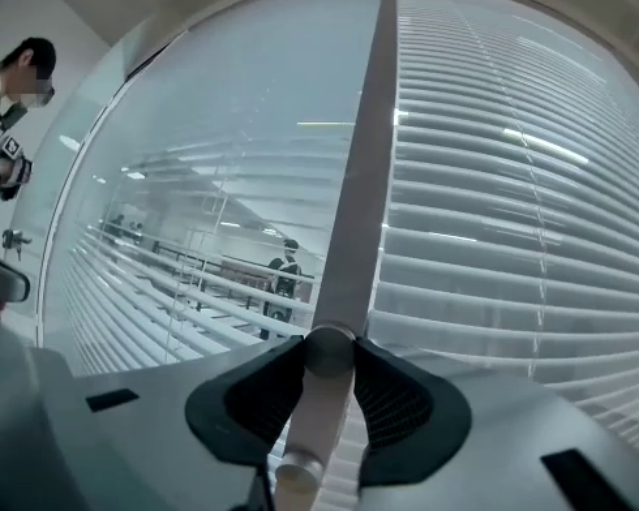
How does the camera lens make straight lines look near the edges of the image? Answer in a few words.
Curved, like a fisheye lens

Which has the larger distance to the camera, the surface at (x=416, y=300) or the surface at (x=158, y=287)?
the surface at (x=158, y=287)

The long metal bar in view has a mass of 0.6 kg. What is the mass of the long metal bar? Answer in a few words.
0.6 kg

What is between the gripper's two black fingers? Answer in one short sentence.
A long metal bar with round metal caps is between the fingers.

Pick the nearer of the surface at (x=444, y=128) and the surface at (x=172, y=334).
the surface at (x=444, y=128)

So is the spot at (x=327, y=352) further from the camera than 30 cm, would you say? Reply YES or NO.
NO

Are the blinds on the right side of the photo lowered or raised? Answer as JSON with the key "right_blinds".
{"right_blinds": "lowered"}

what is distance of the surface at (x=271, y=357) to the camera
approx. 8.7 cm

